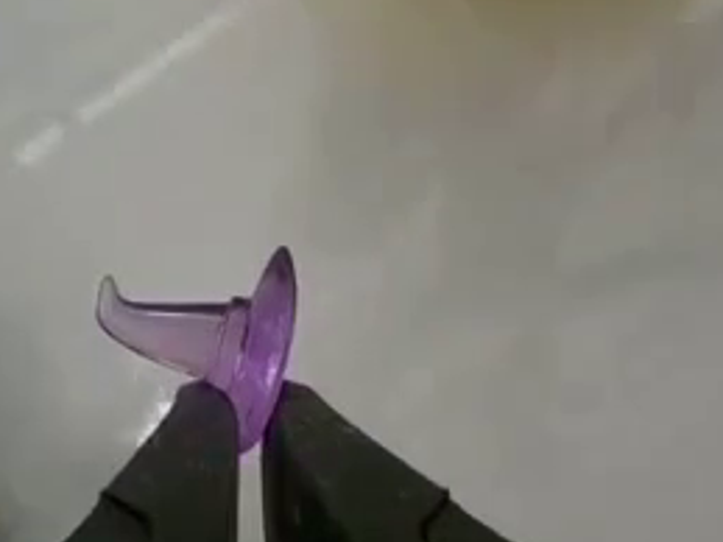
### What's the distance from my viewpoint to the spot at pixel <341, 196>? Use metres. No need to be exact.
It's roughly 0.23 m from the lens.

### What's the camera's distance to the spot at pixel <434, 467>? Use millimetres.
It's 228 mm away.

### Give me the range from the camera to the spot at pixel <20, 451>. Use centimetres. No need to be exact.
Around 18 cm.

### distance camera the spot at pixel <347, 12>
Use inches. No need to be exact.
Around 9 in.

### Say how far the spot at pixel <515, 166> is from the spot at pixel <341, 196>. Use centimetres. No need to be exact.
My estimate is 5 cm.

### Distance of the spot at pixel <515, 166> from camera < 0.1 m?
No

